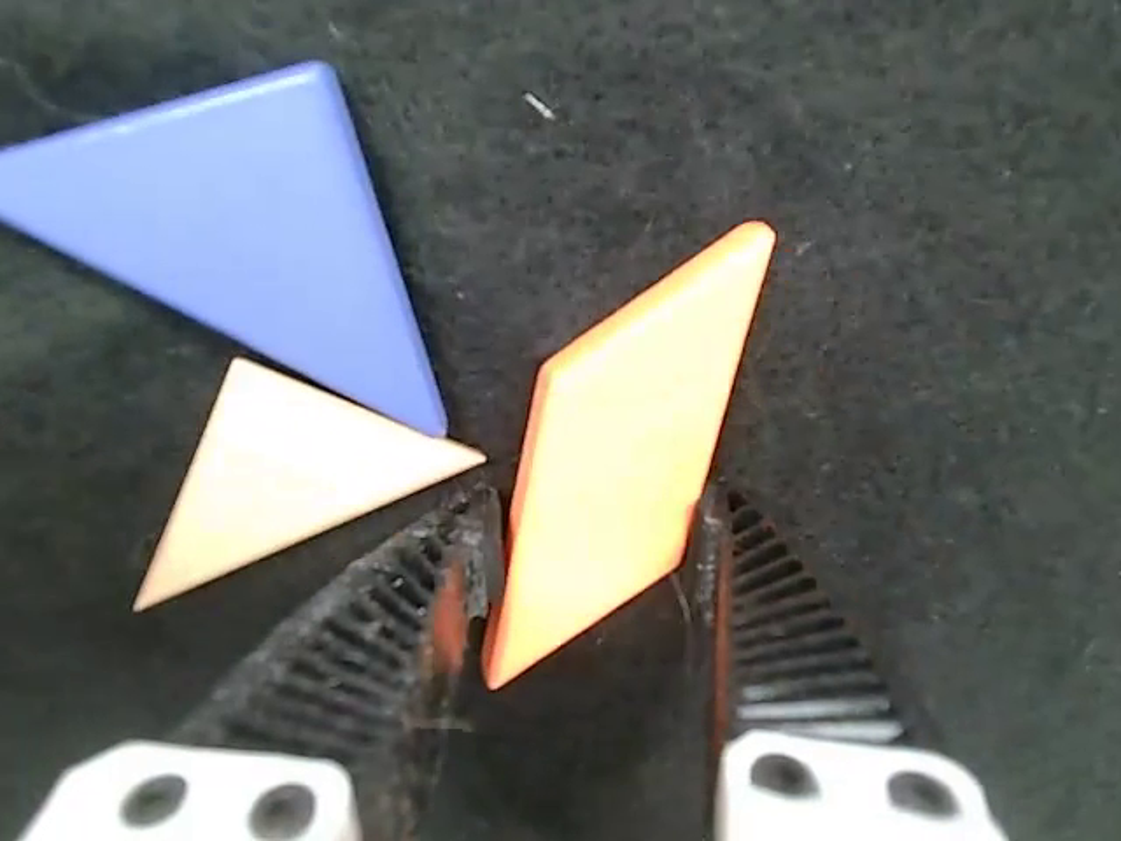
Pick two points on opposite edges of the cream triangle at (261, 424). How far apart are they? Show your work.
Physical size ~ 2.7 cm
Opposite edges: (234, 360), (310, 537)
Size in pixels = sqrt((310 - 234)**2 + (537 - 360)**2) = 193 px
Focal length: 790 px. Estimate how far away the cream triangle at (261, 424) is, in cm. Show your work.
Depth = focal length * physical size / size in pixels = 790 * 2.7 / 193 = 11.1 cm
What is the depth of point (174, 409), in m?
0.11
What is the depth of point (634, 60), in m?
0.11
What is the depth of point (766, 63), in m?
0.11
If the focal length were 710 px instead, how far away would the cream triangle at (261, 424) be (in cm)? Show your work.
Depth = focal length * physical size / size in pixels = 710 * 2.7 / 193 = 9.9 cm
